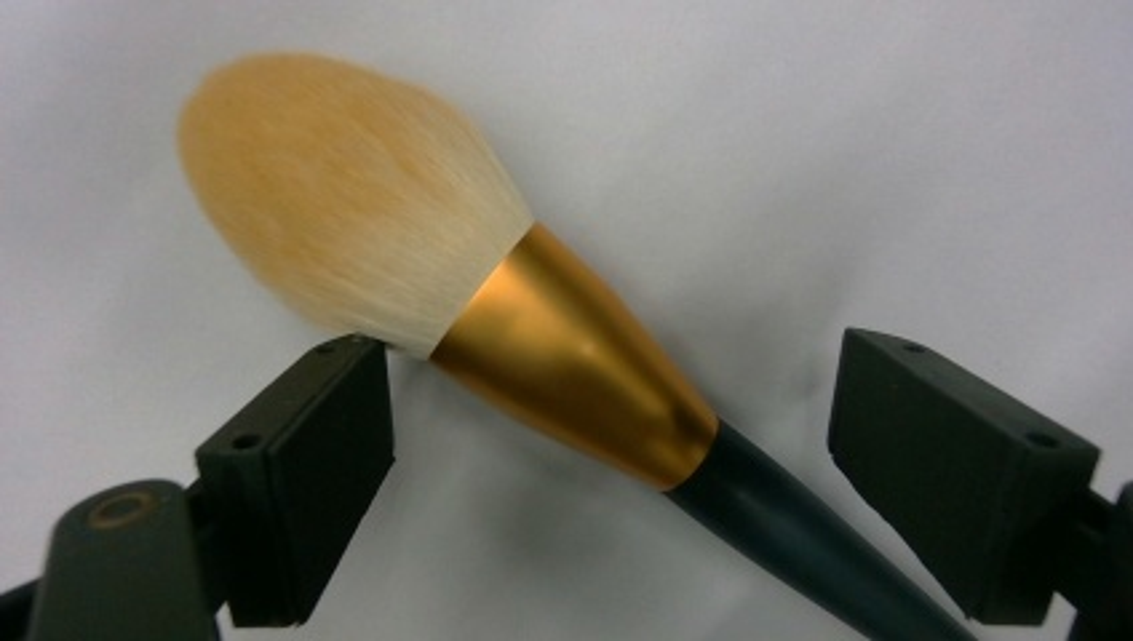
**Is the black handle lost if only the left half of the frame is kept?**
yes

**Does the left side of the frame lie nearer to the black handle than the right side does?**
no

